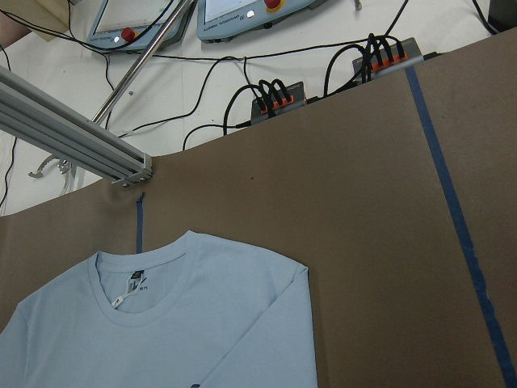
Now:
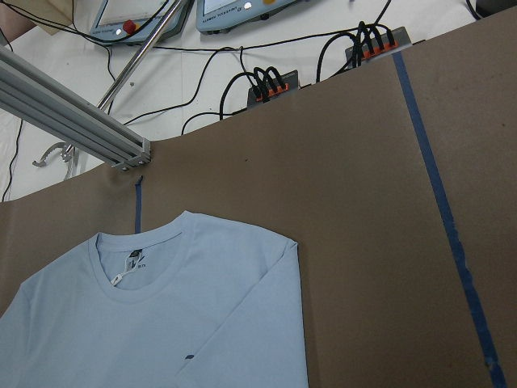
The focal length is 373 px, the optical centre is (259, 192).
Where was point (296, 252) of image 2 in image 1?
[306, 278]
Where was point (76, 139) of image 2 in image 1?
[74, 156]
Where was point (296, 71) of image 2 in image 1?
[301, 82]
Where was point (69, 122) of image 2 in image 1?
[68, 140]
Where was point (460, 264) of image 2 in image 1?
[481, 294]
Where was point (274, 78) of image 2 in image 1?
[278, 89]
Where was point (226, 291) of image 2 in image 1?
[233, 317]
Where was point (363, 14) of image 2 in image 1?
[371, 23]
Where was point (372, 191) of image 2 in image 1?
[386, 214]
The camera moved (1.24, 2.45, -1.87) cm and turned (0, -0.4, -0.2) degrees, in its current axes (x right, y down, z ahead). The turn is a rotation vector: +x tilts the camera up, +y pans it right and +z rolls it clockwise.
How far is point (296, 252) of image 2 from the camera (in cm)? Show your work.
Same point in image 1: (306, 278)
Lens distortion: small
Corrected for the turn = (306, 278) rotated by (0, 0.4, 0.2) degrees = (308, 278)
Parallax in y = 278 - 252 = 26 px
Pixels from centre = 278 - 192 = 86 px
Depth = (focal length · move down - pixels from centre · move ahead) / parallax = (373 · 2.45 - 86 · (-1.87)) / 26 = (913.85 - (-160.82)) / 26 = 1074.67 / 26 = 41.3 cm
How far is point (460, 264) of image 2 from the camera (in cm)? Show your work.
Same point in image 1: (481, 294)
Lens distortion: small
Corrected for the turn = (481, 294) rotated by (0, 0.4, 0.2) degrees = (484, 295)
Parallax in y = 295 - 264 = 31 px
Pixels from centre = 295 - 192 = 103 px
Depth = (focal length · move down - pixels from centre · move ahead) / parallax = (373 · 2.45 - 103 · (-1.87)) / 31 = (913.85 - (-192.61)) / 31 = 1106.46 / 31 = 35.7 cm
